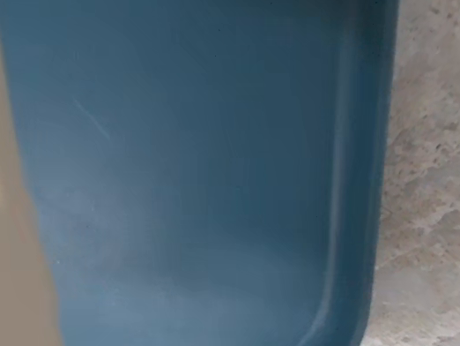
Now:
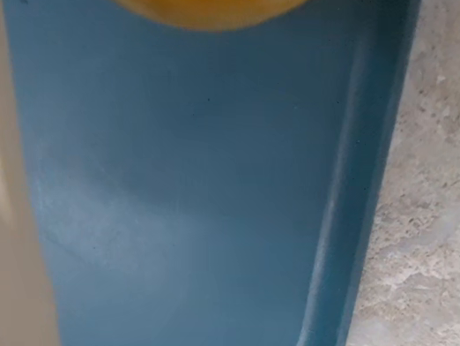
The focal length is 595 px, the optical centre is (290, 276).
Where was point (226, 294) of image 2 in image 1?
[234, 247]
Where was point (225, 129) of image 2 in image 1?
[211, 52]
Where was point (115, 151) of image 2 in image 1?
[97, 88]
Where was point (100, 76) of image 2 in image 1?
[71, 4]
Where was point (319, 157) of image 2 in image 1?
[320, 75]
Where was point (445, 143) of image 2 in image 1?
out of view
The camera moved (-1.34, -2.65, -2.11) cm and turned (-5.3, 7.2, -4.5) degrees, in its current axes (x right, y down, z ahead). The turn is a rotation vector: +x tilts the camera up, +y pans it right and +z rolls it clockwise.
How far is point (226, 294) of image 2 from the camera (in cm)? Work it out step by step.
In image 1: (234, 247)
Lens distortion: small
With the camera's turn undone = (234, 247) rotated by (5.3, -7.2, 4.5) degrees = (161, 183)
Parallax in y = 183 − 294 = -111 px
Pixels from centre = 183 − 276 = -93 px
Depth = (focal length × move down − pixels from centre × move ahead) ÷ parallax = (595 × (-2.65) − (-93) × (-2.11)) ÷ (-111) = (-1576.75 − 196.23) ÷ (-111) = -1772.98 ÷ (-111) = 16.0 cm
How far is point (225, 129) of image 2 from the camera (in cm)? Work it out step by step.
In image 1: (211, 52)
Lens distortion: small, but non-square pixels can throw off triangulation
Depth ≈ 14.5 cm
